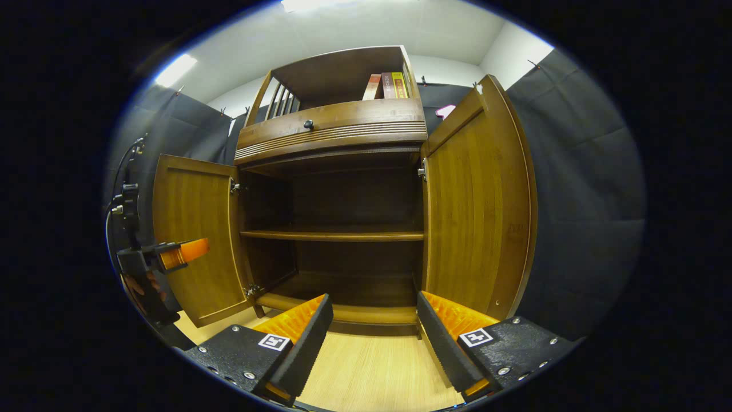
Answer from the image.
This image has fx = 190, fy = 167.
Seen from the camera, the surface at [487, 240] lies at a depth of 0.154 meters.
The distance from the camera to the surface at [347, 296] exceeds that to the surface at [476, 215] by 0.433 meters.
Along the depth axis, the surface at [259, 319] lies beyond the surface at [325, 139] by 0.077 meters.
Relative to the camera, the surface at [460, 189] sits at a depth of 0.220 meters.
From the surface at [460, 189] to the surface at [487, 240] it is 0.094 meters.
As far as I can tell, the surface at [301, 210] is 0.829 meters from the camera.
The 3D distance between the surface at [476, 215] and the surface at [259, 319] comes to 0.758 meters.
